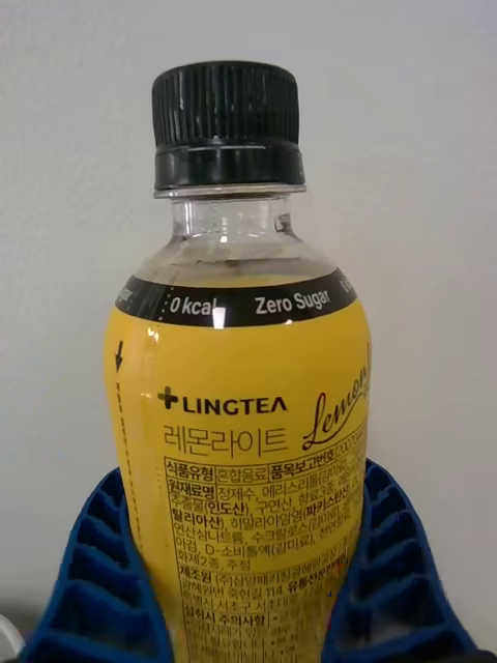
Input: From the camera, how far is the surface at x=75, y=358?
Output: 20.3 cm
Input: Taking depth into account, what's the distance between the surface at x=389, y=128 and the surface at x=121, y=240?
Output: 12.5 cm
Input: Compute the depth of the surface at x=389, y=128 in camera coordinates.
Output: 16.5 cm
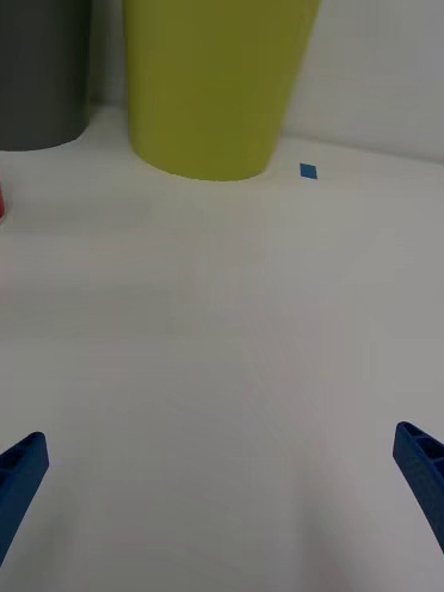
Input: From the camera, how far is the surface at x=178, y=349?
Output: 29.0 cm
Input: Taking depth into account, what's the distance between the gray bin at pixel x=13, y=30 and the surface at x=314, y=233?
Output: 30.7 cm
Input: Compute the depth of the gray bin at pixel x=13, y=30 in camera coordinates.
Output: 38.7 cm
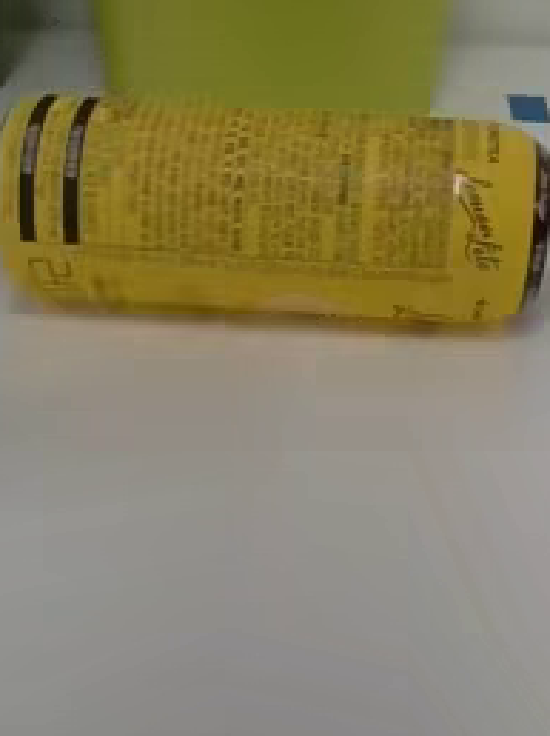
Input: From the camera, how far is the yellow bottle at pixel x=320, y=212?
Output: 33.3 cm
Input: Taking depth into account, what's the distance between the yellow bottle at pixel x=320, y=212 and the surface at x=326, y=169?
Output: 1.3 cm
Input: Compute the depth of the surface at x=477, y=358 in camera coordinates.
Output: 35.1 cm
